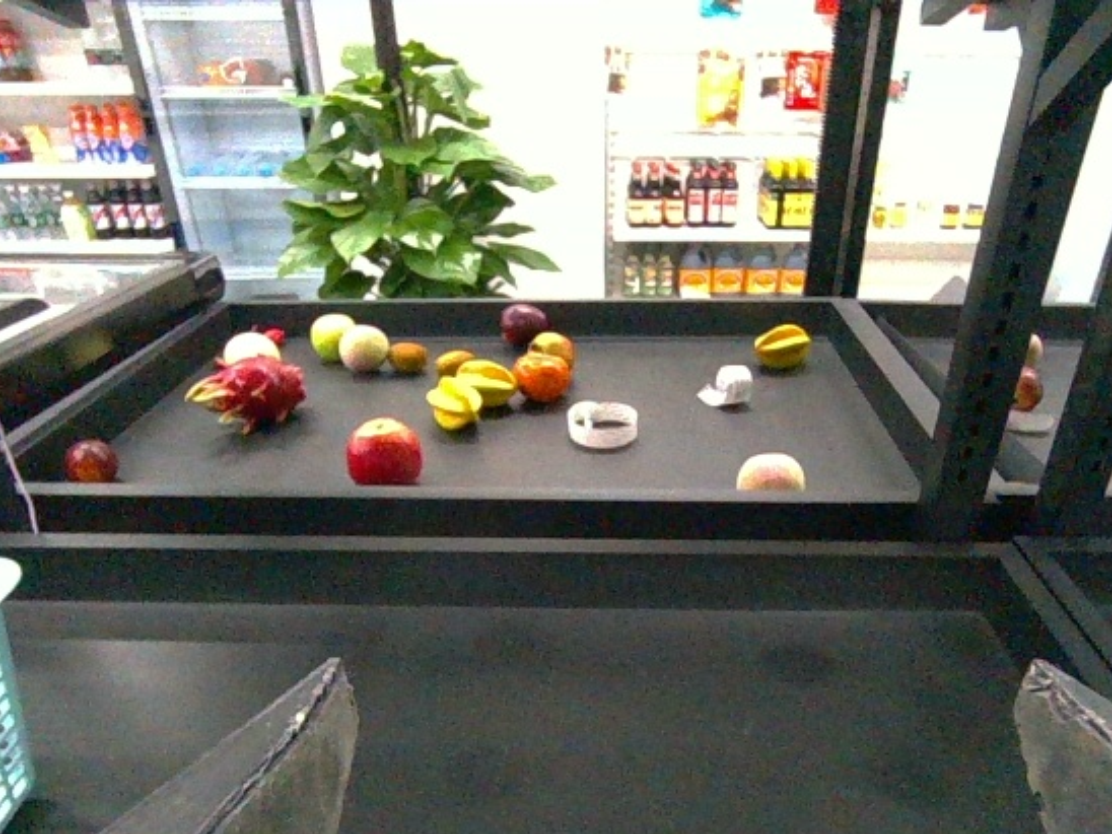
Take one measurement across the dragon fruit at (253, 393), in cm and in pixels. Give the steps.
Real size ≈ 14.6 cm
Opposite edges: (203, 405), (302, 383)
Size in the image = √((302 - 203)² + (405 - 383)²) = 101 px
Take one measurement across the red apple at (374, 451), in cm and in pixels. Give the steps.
Real size ≈ 9.0 cm
Opposite edges: (348, 451), (421, 451)
Size in the image = 421 - 348 = 73 px
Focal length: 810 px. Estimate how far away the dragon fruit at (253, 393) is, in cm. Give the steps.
Depth = focal length · real size / size in the image = 810 · 14.6 / 101 = 117.1 cm
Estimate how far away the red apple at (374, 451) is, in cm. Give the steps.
Depth = focal length · real size / size in the image = 810 · 9.0 / 73 = 99.9 cm
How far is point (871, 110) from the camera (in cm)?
161.9
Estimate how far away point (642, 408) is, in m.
1.227
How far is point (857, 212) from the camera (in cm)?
170.5
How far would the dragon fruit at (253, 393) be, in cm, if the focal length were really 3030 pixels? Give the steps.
Depth = focal length · real size / size in the image = 3030 · 14.6 / 101 = 438.0 cm
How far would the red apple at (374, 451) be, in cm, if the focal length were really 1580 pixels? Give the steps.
Depth = focal length · real size / size in the image = 1580 · 9.0 / 73 = 194.8 cm
